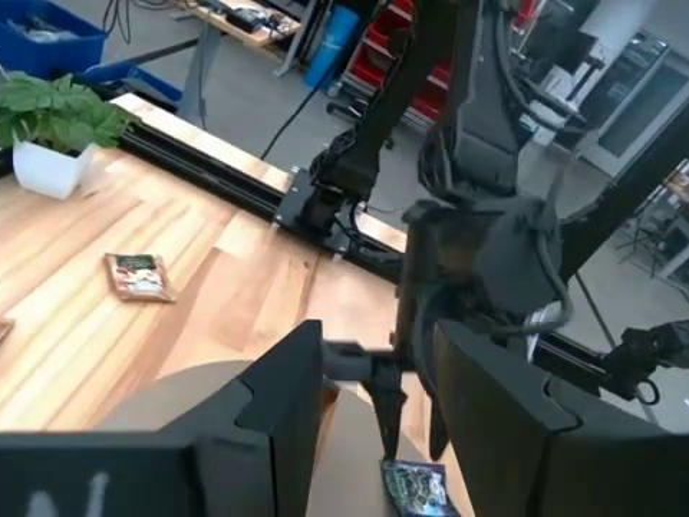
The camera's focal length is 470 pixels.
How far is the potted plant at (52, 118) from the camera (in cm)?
52.5
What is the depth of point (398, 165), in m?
3.76
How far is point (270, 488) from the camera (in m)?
0.06
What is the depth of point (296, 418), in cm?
7.3
